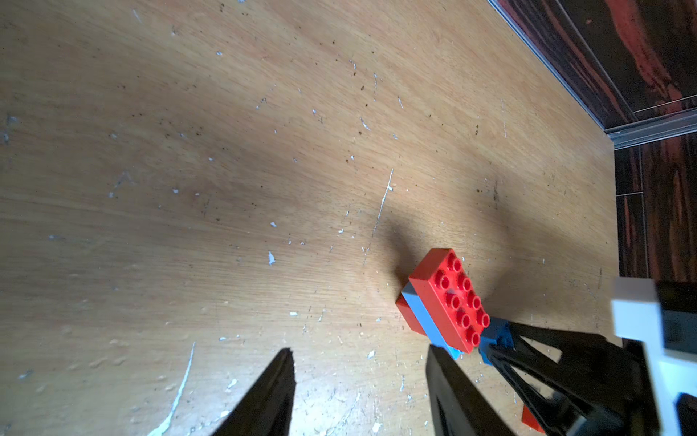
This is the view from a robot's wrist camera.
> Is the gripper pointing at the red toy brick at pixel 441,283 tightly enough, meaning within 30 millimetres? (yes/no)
No
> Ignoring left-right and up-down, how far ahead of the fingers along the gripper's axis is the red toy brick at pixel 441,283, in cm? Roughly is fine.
6 centimetres
